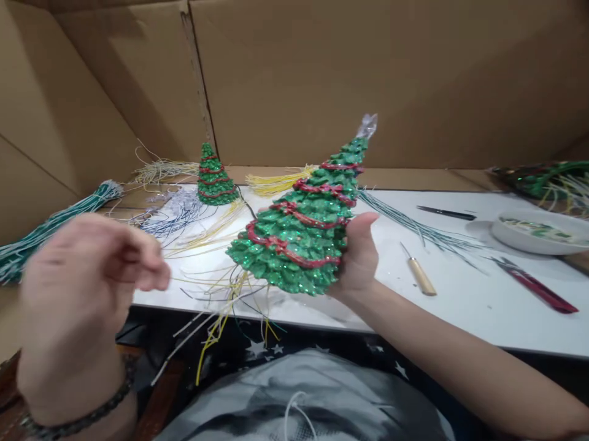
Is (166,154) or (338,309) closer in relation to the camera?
(338,309)

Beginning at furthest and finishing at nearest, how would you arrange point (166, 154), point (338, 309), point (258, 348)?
point (166, 154)
point (258, 348)
point (338, 309)

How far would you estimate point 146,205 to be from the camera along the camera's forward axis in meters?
0.397

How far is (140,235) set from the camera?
0.114m

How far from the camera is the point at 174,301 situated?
0.227 m

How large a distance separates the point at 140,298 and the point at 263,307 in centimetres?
16.7

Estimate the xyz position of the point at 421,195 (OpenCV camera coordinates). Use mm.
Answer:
(301, -84, 569)

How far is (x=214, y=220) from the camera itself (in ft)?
1.250

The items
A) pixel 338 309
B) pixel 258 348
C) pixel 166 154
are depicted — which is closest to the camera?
pixel 338 309

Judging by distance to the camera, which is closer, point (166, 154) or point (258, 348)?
point (258, 348)

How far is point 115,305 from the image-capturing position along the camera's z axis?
0.116 meters

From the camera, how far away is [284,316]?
0.806 ft

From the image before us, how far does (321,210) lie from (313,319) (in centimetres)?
19.1

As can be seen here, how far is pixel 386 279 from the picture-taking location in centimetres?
32.4

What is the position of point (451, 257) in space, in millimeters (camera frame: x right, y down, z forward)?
(243, 78, 382)

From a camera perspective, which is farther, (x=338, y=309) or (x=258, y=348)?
(x=258, y=348)

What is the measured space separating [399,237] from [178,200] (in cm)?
47.6

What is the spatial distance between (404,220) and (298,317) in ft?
1.075

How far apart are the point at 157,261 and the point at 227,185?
0.349 m

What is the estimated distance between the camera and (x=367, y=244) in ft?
0.543

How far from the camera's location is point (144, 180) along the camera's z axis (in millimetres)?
494

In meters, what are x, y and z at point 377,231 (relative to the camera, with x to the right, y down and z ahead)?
(0.151, 0.028, 0.418)

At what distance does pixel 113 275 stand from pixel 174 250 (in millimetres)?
195
